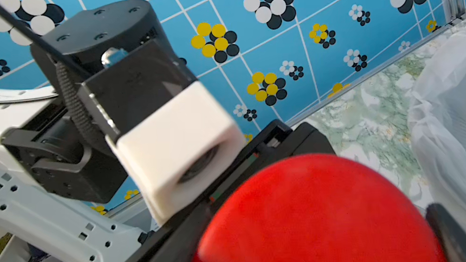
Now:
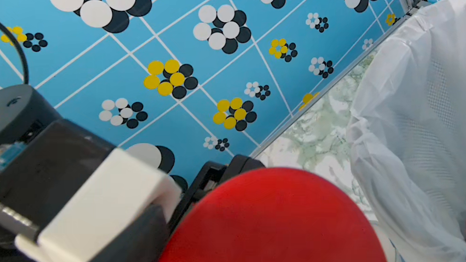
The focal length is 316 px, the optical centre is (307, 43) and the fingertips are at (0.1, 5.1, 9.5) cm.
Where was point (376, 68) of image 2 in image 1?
[439, 60]
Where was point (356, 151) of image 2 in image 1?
[419, 130]
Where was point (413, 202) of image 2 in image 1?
out of view
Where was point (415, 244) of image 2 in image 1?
out of view
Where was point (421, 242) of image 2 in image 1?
out of view
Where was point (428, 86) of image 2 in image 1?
out of view
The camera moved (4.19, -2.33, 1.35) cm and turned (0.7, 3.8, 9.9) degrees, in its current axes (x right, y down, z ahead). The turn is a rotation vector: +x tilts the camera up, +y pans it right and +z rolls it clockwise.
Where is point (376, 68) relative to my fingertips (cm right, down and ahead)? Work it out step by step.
Same point in image 1: (439, 60)
Lens distortion: small
Corrected for the turn = (439, 60) rotated by (-0.7, -3.8, -9.9) degrees = (416, 43)
Shift in x = 416 - 376 = 40 px
Pixels from centre = 416 - 307 = 109 px
Depth = (focal length × move right - pixels from centre × move ahead) / shift = (316 × 4.19 - 109 × 1.35) / 40 = (1324.04 - 147.15) / 40 = 1176.89 / 40 = 29.4 cm
Right of the camera = (x - centre x) × depth / focal length = (376 - 307) × 29.4 / 316 = 6.4 cm
Down from the camera = (y - centre y) × depth / focal length = (68 - 43) × 29.4 / 316 = 2.3 cm
From the fingertips = (right, down, depth) - fingertips = (6.4, 2.3, 29.4) - (0.1, 5.1, 9.5) = (6.3, -2.8, 19.9) cm
Between the fingers? no
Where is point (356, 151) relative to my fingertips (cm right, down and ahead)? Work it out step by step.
Same point in image 1: (419, 130)
Lens distortion: small
Corrected for the turn = (419, 130) rotated by (-0.7, -3.8, -9.9) degrees = (410, 114)
Shift in x = 410 - 356 = 54 px
Pixels from centre = 410 - 307 = 103 px
Depth = (focal length × move right - pixels from centre × move ahead) / shift = (316 × 4.19 - 103 × 1.35) / 54 = (1324.04 - 139.05) / 54 = 1184.99 / 54 = 21.9 cm
Right of the camera ≈ 3.4 cm
Down from the camera ≈ 7.0 cm
From the fingertips = (right, down, depth) - fingertips = (3.4, 7.0, 21.9) - (0.1, 5.1, 9.5) = (3.3, 1.9, 12.4) cm
Between the fingers? no
